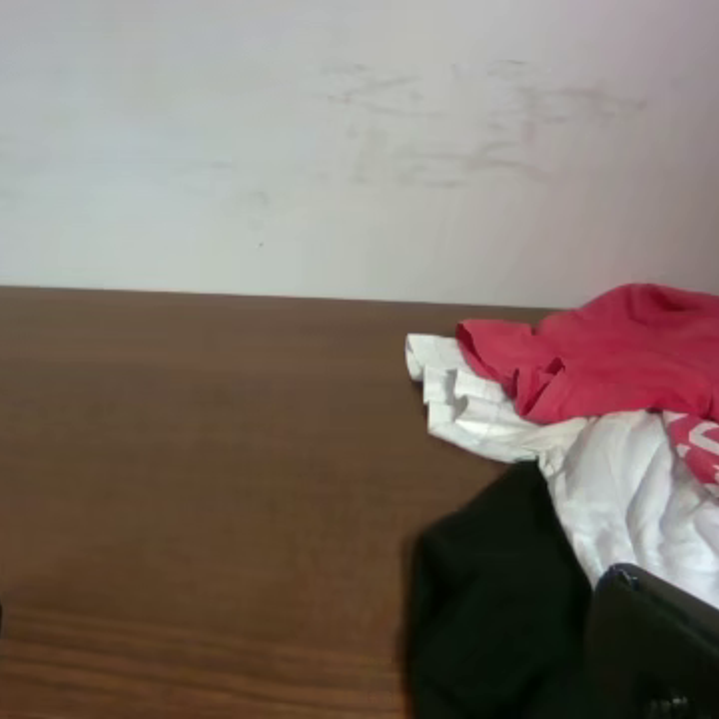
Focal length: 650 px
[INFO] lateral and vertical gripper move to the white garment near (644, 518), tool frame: right: 17.7 cm / down: 13.7 cm
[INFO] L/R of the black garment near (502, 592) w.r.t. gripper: right
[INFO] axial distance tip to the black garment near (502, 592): 14.8 cm
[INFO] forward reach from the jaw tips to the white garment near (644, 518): 19.2 cm
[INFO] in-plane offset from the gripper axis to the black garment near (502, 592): right: 9.4 cm / down: 14.4 cm
